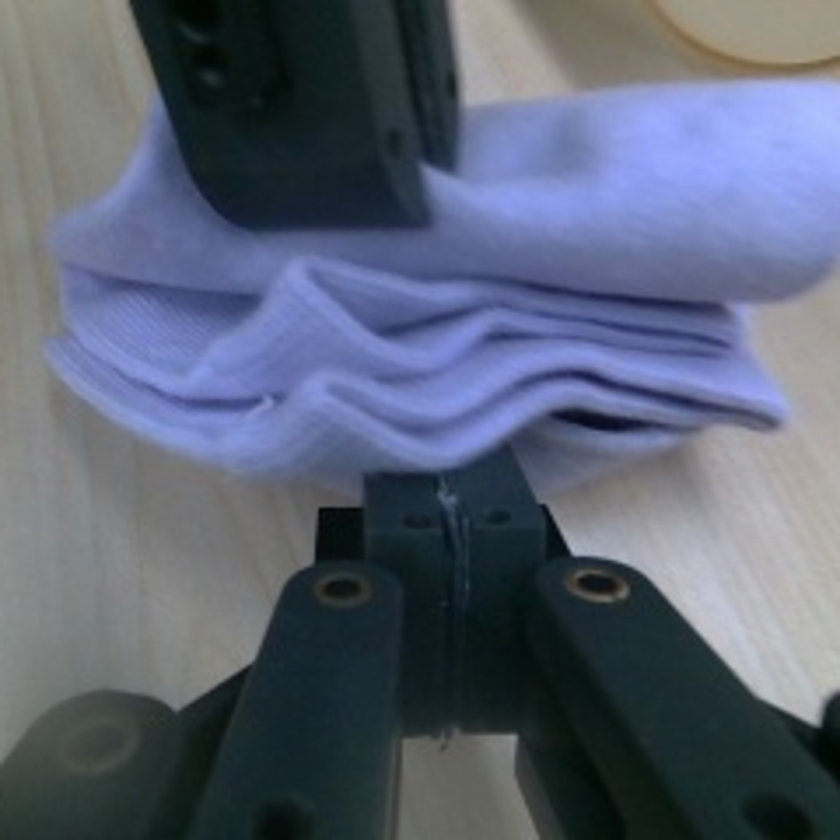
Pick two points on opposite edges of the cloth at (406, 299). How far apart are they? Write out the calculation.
Real size ≈ 8.9 cm
Edge pixels: (65, 318), (827, 276)
Size in pixels = sqrt((827 - 65)^2 + (318 - 276)^2) = 763 px
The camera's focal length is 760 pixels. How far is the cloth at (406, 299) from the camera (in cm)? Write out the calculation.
Depth = focal length * real size / size in pixels = 760 * 8.9 / 763 = 8.9 cm
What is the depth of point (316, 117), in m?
0.07
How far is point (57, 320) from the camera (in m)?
0.13
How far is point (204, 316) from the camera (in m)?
0.09
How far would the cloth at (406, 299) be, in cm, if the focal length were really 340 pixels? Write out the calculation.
Depth = focal length * real size / size in pixels = 340 * 8.9 / 763 = 4.0 cm
